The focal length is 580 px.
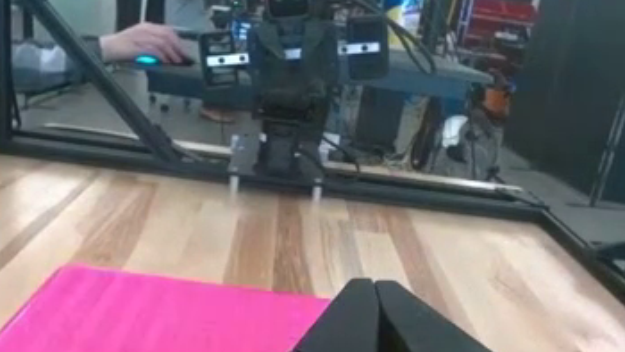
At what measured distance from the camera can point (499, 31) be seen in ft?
14.311

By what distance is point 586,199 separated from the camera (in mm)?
3838

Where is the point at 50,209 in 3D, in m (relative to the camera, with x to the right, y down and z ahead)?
(-0.269, 0.035, 0.596)

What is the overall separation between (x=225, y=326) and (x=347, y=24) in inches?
14.19

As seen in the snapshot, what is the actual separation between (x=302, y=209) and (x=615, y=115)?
3.517 meters

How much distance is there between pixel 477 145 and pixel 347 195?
3.088 m

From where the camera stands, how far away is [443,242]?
2.208ft

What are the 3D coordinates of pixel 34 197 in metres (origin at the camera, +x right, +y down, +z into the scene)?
(-0.299, 0.023, 0.625)

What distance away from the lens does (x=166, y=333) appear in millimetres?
308

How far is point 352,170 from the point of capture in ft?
2.682

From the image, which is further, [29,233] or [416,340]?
[29,233]

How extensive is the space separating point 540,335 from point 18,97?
2.297 feet

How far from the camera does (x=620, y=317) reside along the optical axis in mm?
550

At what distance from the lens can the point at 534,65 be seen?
14.391ft

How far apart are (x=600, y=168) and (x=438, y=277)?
358.3 cm

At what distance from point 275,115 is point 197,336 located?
469 mm

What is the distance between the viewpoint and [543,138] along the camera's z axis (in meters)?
4.244

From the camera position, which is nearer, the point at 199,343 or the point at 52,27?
the point at 199,343

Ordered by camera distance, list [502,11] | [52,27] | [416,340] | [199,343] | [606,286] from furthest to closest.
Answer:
[502,11] → [52,27] → [606,286] → [199,343] → [416,340]

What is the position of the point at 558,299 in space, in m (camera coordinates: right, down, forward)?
(0.244, 0.123, 0.569)

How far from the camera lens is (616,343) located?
1.638 feet

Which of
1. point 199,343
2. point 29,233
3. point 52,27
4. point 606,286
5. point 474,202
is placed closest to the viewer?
point 199,343

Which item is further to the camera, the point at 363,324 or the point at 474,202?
the point at 474,202
